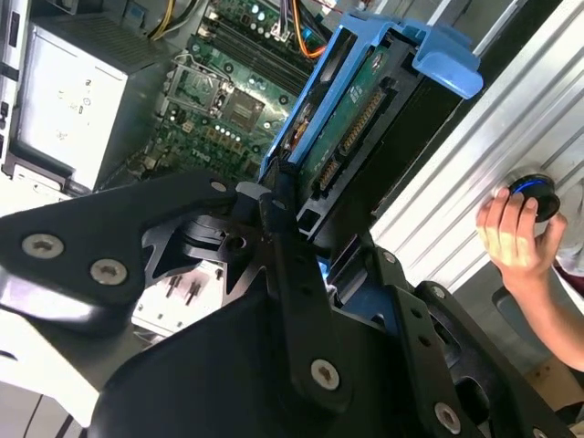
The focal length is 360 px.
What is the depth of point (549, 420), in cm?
8.2
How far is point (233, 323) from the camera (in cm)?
7.4
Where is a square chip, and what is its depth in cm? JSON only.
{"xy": [244, 109], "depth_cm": 45.2}
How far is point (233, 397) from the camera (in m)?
0.061
